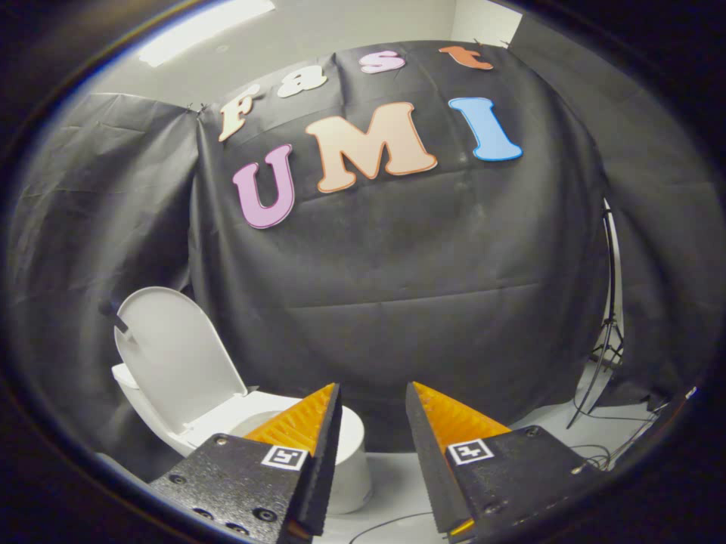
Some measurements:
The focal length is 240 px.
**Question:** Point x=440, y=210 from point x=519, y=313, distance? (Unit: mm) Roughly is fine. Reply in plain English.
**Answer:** Taking depth into account, point x=440, y=210 and point x=519, y=313 are 381 mm apart.

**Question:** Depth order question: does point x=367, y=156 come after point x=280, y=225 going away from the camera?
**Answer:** No.

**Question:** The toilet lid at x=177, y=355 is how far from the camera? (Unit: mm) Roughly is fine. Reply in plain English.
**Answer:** The z-distance from the camera to the toilet lid at x=177, y=355 is 493 mm.

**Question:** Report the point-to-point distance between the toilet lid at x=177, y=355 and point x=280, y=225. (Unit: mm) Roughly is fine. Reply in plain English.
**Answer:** Point x=280, y=225 lies at a distance from the toilet lid at x=177, y=355 of about 567 mm.

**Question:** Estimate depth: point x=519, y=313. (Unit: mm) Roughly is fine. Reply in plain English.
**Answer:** Point x=519, y=313 lies at roughly 538 mm from the camera.

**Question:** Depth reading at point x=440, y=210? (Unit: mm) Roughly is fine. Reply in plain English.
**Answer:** Relative to the camera, point x=440, y=210 sits at a depth of 590 mm.

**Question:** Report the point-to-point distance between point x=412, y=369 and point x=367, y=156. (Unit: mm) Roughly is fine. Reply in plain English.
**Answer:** The vector from point x=412, y=369 to point x=367, y=156 has a length of 719 mm.

